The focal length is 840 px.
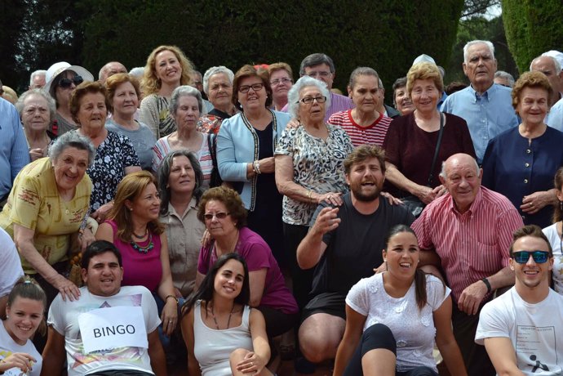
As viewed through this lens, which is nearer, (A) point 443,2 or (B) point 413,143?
(B) point 413,143

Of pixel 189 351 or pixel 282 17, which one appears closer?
pixel 189 351

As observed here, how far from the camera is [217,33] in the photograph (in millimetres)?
9781

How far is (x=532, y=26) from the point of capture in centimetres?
1184

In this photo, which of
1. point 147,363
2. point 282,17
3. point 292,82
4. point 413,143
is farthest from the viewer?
point 282,17

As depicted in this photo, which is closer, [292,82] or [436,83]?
[436,83]

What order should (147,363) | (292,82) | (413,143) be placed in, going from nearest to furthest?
(147,363) < (413,143) < (292,82)

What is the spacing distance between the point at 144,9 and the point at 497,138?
16.8 feet

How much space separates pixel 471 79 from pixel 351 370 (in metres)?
3.14

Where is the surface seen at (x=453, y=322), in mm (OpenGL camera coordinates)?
(1112, -869, -5414)

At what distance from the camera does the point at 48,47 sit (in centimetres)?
1161

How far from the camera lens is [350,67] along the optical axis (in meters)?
9.99

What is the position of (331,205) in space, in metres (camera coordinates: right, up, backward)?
(0.33, -0.12, -5.56)

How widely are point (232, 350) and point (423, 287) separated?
47.9 inches

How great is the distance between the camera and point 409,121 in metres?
6.14

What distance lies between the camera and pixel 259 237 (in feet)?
18.7

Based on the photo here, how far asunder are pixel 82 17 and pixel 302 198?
673 cm

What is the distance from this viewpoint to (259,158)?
20.9ft

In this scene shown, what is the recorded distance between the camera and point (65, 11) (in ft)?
38.0

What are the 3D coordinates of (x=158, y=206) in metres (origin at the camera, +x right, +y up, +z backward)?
(-0.84, -0.13, -5.70)

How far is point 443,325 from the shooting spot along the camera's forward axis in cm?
493

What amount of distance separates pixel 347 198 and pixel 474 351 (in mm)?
1283

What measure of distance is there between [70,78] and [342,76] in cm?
386
